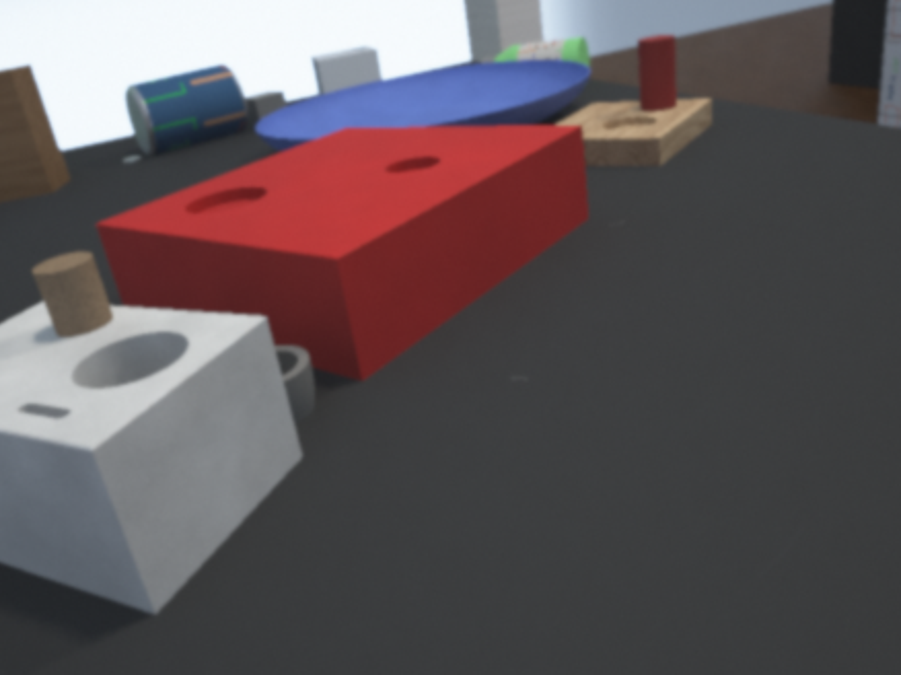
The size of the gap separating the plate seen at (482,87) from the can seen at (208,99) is 109mm.
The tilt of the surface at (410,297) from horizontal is 90°.
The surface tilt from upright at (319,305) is 0°.
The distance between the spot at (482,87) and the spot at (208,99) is 280mm.
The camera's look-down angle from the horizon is 27°.
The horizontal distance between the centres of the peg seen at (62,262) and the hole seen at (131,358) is 40mm.
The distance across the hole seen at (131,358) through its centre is 33mm.
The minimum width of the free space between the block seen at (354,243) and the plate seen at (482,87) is 35mm.
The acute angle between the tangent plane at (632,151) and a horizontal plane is 90°.
